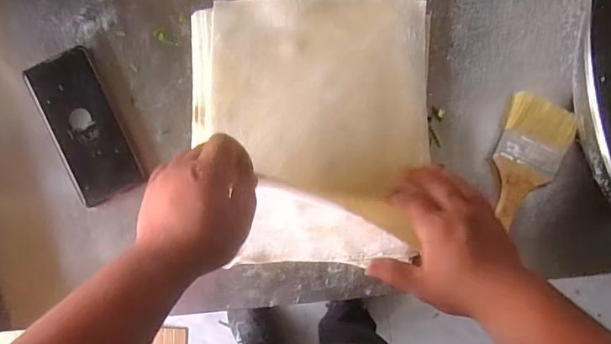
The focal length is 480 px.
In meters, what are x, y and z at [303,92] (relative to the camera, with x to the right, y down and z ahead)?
(-0.002, -0.083, 0.519)

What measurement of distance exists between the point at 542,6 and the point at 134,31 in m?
0.448

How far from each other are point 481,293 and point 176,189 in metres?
0.259

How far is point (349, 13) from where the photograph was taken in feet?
1.702

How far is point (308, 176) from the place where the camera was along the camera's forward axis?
1.695 ft

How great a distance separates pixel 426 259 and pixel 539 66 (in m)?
0.269

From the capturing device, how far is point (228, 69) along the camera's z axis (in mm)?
516

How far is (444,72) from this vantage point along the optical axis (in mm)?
534

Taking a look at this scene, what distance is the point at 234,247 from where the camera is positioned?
1.283 feet

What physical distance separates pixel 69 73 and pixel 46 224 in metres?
0.164

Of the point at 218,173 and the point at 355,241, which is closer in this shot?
the point at 218,173

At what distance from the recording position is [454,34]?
539mm

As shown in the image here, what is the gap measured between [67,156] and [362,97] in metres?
0.322

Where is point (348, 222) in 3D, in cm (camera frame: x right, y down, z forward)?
(4.6, 5.5, 50.9)

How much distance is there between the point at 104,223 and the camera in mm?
521

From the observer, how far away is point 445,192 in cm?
44.0

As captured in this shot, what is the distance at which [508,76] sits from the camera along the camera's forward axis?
0.530 m

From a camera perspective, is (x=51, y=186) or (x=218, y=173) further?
(x=51, y=186)

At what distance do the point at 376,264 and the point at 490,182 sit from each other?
0.167 meters

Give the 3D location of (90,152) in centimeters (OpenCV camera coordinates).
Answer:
(-23.1, -1.9, 51.9)

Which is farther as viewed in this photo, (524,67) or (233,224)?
(524,67)
